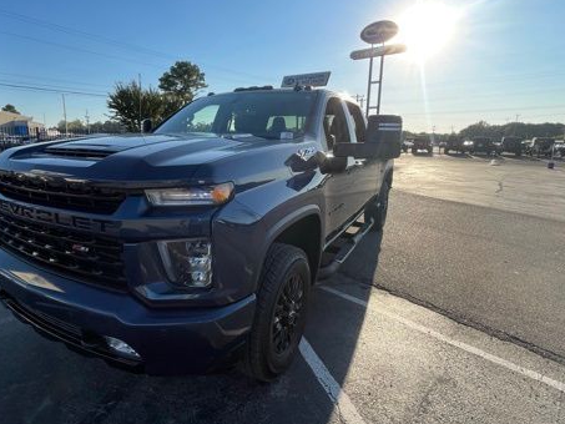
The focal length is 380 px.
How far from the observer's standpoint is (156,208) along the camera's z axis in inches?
67.6

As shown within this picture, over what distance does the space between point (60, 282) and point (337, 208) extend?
7.79 feet

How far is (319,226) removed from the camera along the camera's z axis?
9.54 feet

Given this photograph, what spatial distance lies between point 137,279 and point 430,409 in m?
1.99

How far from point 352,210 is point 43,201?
10.4 feet

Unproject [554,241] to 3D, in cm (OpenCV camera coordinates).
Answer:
(451, 48, 686)

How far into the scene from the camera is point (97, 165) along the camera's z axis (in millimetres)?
1791

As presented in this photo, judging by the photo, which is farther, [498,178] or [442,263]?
[498,178]

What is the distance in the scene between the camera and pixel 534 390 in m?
2.78

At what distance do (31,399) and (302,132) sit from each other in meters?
2.63

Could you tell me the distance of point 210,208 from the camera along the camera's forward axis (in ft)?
5.85

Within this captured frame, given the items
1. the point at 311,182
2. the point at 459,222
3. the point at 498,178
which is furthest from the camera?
the point at 498,178

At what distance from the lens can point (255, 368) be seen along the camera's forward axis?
2.33 metres

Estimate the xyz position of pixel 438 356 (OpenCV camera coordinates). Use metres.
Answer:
(1.20, 1.12, 3.14)

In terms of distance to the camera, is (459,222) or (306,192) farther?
(459,222)

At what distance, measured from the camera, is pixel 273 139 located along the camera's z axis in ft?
9.36

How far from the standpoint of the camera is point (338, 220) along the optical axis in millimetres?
3752

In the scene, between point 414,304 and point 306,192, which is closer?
point 306,192

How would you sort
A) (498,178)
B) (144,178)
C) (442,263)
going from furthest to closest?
(498,178)
(442,263)
(144,178)

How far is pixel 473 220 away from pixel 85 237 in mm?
8123

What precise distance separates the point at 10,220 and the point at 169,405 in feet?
5.07

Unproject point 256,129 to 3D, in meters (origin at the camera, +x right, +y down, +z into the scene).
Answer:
(-0.24, -0.73, 3.33)

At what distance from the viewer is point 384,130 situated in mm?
3008
